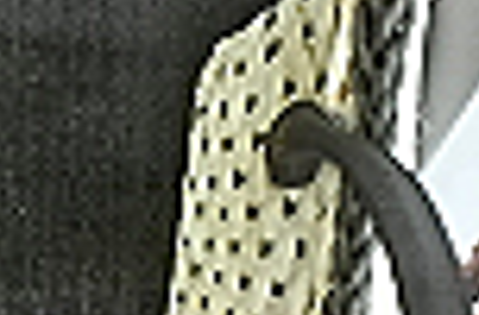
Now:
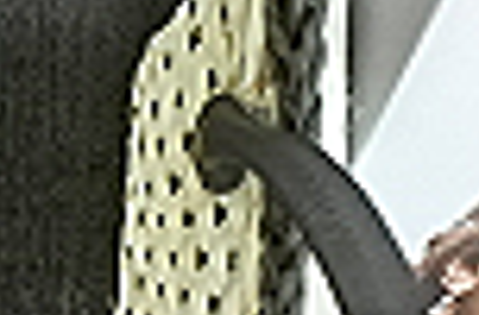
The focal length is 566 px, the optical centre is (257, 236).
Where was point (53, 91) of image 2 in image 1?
[113, 114]
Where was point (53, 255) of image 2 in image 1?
[110, 267]
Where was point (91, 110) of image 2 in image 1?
[147, 131]
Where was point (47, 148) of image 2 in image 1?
[107, 167]
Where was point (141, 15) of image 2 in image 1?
[193, 43]
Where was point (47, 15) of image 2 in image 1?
[109, 44]
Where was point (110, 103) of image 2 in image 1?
[163, 126]
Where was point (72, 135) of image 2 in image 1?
[129, 155]
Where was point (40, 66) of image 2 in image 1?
[103, 90]
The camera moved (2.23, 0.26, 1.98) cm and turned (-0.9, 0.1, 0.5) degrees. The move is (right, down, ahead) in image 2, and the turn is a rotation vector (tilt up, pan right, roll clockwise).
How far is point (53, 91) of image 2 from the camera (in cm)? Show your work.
Match in image 1: (113, 114)
Lens distortion: small
With the camera's turn undone = (113, 114) rotated by (0.9, -0.1, -0.5) degrees = (110, 106)
Disparity in x = 110 - 53 = 57 px
Pixels from centre = 110 - 257 = -147 px
Depth = (focal length * move right - pixels from centre * move ahead) / disparity = (566 * 2.23 - (-147) * 1.98) / 57 = (1262.18 - (-291.06)) / 57 = 1553.24 / 57 = 27.2 cm
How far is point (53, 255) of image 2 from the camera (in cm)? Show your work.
Match in image 1: (110, 267)
Lens distortion: small
With the camera's turn undone = (110, 267) rotated by (0.9, -0.1, -0.5) degrees = (109, 259)
Disparity in x = 109 - 53 = 56 px
Pixels from centre = 109 - 257 = -148 px
Depth = (focal length * move right - pixels from centre * move ahead) / disparity = (566 * 2.23 - (-148) * 1.98) / 56 = (1262.18 - (-293.04)) / 56 = 1555.22 / 56 = 27.8 cm
